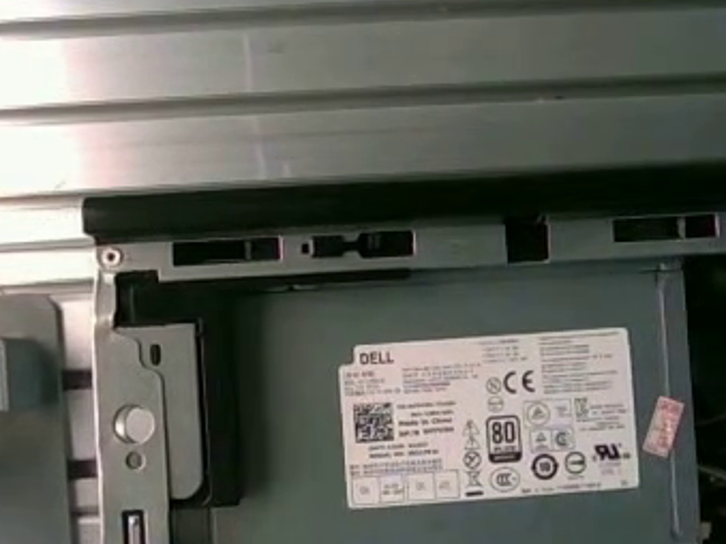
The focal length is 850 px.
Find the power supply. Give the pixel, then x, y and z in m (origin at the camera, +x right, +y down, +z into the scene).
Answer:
[485,429], at (0.032, 0.041, 0.222)

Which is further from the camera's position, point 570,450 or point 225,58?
point 225,58

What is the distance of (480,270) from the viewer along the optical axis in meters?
0.22

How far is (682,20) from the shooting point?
1.324 feet

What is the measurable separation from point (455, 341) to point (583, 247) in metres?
0.04

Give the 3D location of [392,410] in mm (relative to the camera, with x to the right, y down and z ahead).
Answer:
(8, 36, 220)

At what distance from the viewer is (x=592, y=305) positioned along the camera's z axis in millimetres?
227

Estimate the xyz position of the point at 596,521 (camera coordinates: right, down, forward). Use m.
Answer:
(0.061, 0.065, 0.222)

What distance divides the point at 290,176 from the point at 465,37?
10.2cm

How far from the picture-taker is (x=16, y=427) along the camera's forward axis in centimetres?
35.9

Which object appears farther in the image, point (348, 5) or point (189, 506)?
point (348, 5)

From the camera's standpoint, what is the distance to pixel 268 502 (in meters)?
0.21

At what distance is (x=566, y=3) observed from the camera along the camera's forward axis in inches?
15.74

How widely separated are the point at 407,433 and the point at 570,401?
44 mm

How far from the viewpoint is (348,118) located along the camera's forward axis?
0.39 m

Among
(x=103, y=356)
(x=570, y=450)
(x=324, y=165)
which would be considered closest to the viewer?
(x=103, y=356)

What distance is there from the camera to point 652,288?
22.8cm

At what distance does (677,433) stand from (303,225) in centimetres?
11.3
